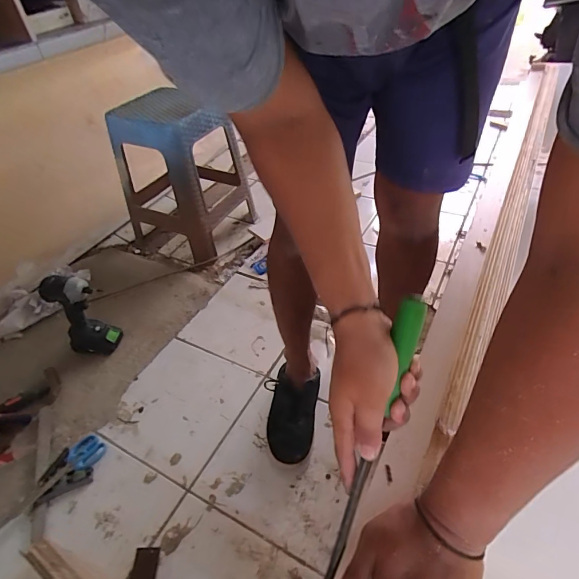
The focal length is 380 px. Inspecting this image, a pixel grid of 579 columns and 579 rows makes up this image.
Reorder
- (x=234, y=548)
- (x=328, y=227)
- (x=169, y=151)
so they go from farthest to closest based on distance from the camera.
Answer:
(x=169, y=151) → (x=234, y=548) → (x=328, y=227)

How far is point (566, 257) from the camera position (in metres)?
0.183

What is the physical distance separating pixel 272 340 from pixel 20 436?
621mm

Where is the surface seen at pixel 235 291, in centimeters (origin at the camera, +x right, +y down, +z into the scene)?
(-17.0, 0.6, 120.4)

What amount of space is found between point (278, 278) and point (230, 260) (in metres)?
0.640

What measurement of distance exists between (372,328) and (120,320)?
0.955 meters

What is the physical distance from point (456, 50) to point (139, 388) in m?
0.936

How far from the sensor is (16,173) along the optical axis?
4.177 ft

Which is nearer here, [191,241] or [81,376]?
[81,376]

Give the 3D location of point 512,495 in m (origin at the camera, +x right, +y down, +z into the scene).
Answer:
(0.150, 0.138, 0.258)

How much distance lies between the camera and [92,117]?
1.545m

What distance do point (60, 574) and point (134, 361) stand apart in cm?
72.9

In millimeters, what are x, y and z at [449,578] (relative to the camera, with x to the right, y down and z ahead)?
(120, 217, 287)

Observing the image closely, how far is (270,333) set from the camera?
1059mm

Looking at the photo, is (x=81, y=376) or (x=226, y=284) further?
(x=226, y=284)

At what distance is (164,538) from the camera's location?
2.338 feet

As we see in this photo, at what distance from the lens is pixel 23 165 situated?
1305mm

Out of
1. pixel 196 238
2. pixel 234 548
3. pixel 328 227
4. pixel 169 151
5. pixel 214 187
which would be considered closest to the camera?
pixel 328 227

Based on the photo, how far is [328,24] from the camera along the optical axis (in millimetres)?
250

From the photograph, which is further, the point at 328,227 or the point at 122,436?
the point at 122,436

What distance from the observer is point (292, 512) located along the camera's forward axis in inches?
28.32

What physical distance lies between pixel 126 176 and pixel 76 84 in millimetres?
556

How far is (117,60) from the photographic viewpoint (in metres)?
1.627
